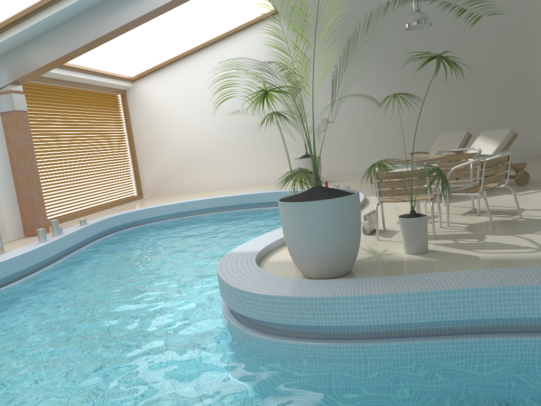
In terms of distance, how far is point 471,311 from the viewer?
2.91 metres

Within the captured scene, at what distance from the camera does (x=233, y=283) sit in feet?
11.8

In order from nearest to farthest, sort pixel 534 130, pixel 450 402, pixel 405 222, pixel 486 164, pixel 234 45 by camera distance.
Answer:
pixel 450 402
pixel 405 222
pixel 486 164
pixel 534 130
pixel 234 45

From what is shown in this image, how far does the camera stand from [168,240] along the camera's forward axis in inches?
303

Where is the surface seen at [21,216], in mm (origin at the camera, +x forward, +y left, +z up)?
(8275, 4400, -238)

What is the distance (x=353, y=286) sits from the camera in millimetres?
3180

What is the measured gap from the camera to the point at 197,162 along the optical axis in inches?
500

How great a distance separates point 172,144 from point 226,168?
1.65 m

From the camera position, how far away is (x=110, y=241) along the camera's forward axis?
8.31 metres

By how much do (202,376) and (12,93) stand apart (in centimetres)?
706

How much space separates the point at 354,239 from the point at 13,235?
22.2 ft

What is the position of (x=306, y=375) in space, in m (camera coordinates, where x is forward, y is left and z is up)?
(2.75, -0.21, -1.01)

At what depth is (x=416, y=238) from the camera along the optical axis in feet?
13.2

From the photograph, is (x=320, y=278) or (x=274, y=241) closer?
(x=320, y=278)

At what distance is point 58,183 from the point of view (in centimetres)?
1010

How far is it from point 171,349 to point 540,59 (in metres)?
10.7

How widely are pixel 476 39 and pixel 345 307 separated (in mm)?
9959

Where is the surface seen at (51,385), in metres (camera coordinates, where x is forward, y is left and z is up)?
(3.04, 1.42, -1.18)

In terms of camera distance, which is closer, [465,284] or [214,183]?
[465,284]

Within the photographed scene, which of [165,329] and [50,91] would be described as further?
[50,91]

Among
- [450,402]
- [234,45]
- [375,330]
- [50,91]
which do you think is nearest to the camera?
[450,402]

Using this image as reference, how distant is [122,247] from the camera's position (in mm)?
7605

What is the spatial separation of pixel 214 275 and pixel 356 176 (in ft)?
23.9
